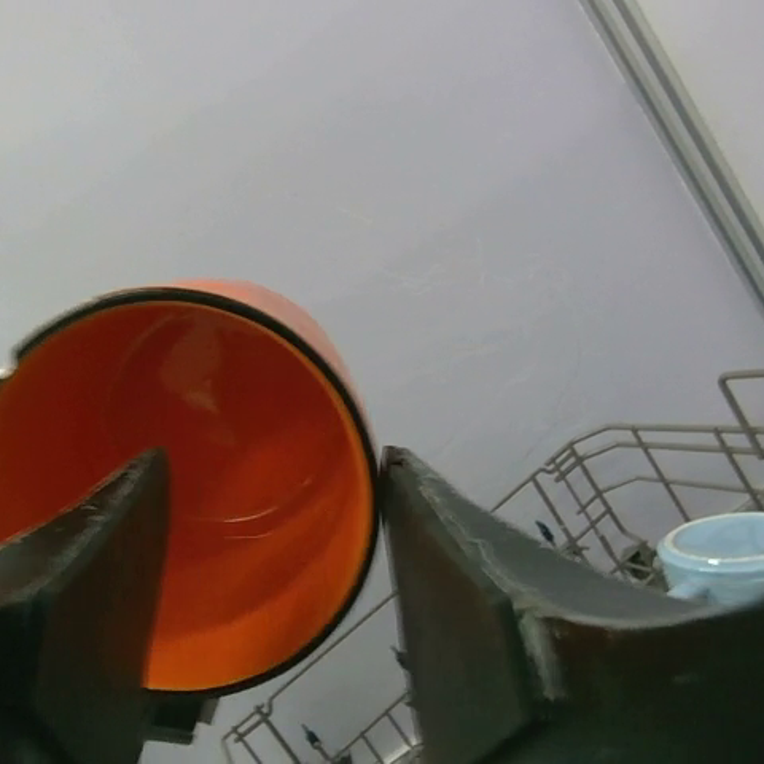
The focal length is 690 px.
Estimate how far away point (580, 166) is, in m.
0.711
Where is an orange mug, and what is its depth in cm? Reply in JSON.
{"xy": [190, 366], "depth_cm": 18.8}
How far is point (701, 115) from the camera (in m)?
0.692
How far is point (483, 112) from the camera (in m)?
0.697
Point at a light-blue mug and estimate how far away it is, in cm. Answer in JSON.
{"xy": [734, 556], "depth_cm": 45.1}
